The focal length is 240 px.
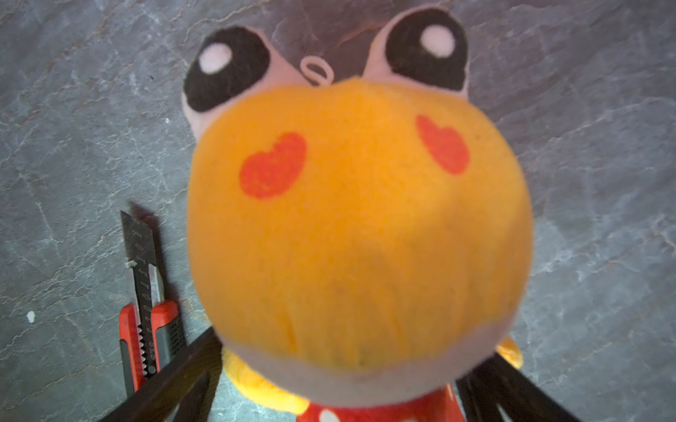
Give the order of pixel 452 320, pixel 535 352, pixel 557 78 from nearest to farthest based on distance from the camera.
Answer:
pixel 452 320 < pixel 557 78 < pixel 535 352

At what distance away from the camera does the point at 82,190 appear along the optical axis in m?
0.136

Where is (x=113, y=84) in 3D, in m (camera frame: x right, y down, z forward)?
(-0.118, -0.060, 0.127)

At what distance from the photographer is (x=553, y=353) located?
5.41 inches

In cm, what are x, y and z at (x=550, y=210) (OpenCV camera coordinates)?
(11.5, 0.3, 12.6)

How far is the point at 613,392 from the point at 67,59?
0.352 meters

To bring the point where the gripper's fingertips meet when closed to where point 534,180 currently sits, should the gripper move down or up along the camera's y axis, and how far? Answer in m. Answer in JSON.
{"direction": "up", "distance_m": 0.062}

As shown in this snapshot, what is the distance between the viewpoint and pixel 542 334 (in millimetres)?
136

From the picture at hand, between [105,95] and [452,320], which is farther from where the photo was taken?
[105,95]

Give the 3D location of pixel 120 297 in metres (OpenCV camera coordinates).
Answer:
(-0.129, 0.053, 0.145)

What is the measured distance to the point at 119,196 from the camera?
0.445ft

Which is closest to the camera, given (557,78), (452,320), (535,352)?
(452,320)

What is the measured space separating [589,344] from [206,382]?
0.652 ft

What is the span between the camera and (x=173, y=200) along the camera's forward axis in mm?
135

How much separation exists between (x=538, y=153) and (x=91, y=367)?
0.953 ft

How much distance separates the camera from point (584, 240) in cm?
12.8

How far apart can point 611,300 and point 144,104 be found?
27.5 cm

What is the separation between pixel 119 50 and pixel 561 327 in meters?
0.280

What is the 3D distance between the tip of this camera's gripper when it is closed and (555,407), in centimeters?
6.6

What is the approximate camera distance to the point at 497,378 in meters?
0.067

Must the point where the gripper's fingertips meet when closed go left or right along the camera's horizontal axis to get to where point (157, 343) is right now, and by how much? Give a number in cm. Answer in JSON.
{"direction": "left", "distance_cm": 9.8}

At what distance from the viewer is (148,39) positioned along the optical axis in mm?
123

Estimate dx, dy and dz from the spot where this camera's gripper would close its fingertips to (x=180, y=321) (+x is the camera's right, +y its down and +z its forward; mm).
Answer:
(-91, 15, 48)

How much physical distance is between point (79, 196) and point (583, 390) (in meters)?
0.312

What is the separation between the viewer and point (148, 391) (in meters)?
0.064

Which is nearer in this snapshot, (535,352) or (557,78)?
(557,78)

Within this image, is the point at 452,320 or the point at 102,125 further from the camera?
the point at 102,125
